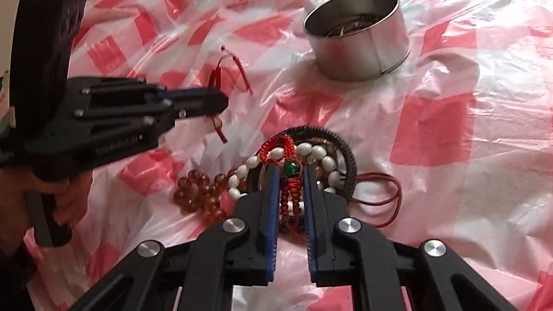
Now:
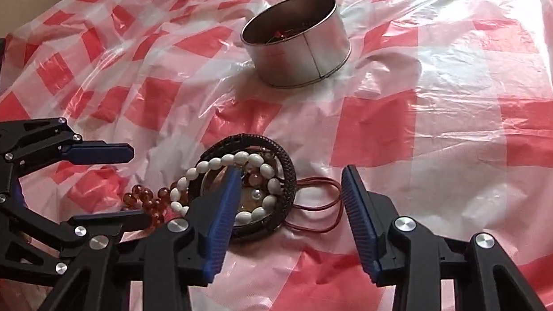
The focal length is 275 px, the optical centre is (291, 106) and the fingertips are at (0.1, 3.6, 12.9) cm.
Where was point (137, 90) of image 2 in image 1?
[194, 75]
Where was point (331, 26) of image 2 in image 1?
[394, 23]
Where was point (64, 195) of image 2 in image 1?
[115, 175]
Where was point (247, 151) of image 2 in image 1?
[310, 143]
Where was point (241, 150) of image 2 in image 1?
[303, 142]
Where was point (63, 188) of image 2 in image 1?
[115, 169]
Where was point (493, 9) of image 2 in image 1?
[547, 15]
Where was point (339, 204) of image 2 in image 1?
[397, 201]
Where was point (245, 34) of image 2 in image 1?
[307, 26]
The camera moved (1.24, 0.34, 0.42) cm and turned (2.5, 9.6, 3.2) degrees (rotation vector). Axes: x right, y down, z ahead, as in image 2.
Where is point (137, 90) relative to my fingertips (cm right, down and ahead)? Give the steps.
Same point in image 1: (194, 75)
Lens distortion: too large to triangulate
Depth ≈ 26.7 cm
Right of the camera ≈ -17.0 cm
Down from the camera ≈ -1.8 cm
Offset = (right, down, depth) - fingertips = (-17.0, -1.8, 26.7) - (0.1, 3.6, 12.9) = (-17.1, -5.4, 13.8) cm
If I closed now, would that point be between the fingertips? no
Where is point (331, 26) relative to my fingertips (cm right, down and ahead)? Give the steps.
Same point in image 1: (394, 23)
Lens distortion: too large to triangulate
Depth ≈ 22.9 cm
Right of the camera ≈ 3.4 cm
Down from the camera ≈ -6.8 cm
Offset = (right, down, depth) - fingertips = (3.4, -6.8, 22.9) - (0.1, 3.6, 12.9) = (3.3, -10.4, 10.0) cm
If I closed now, would that point be between the fingertips? no
